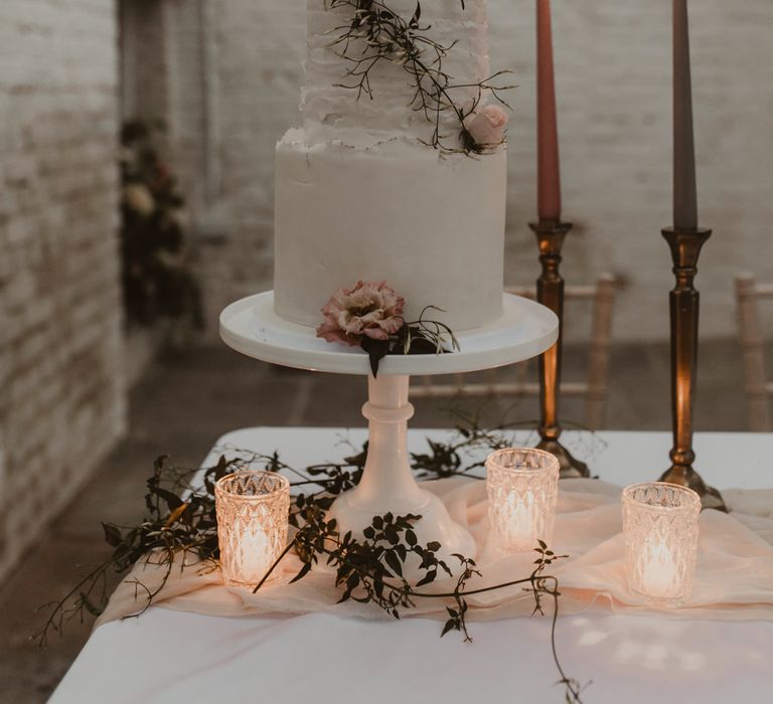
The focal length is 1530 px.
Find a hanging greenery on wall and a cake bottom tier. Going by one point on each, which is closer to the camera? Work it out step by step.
Hanging greenery on wall: pixel (153, 237), depth ≈ 376.9 cm
Cake bottom tier: pixel (389, 228), depth ≈ 129.7 cm
Depths: 129.7 < 376.9
Closer: cake bottom tier
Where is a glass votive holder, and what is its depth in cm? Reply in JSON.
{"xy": [660, 540], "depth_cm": 128.2}
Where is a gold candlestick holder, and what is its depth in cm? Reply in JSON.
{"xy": [686, 360], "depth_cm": 145.2}
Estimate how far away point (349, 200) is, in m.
1.301
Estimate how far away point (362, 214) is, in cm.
129.9
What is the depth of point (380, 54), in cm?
128.5
